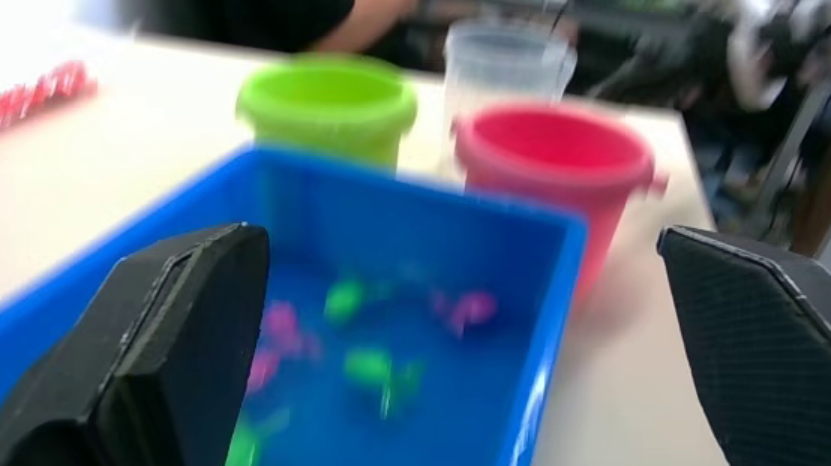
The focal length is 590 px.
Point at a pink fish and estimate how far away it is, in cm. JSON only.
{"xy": [474, 309], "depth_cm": 32.8}
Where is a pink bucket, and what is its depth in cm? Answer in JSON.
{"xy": [569, 159], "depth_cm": 40.1}
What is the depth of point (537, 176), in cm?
31.2
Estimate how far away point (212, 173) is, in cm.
30.5
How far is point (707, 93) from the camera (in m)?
0.475
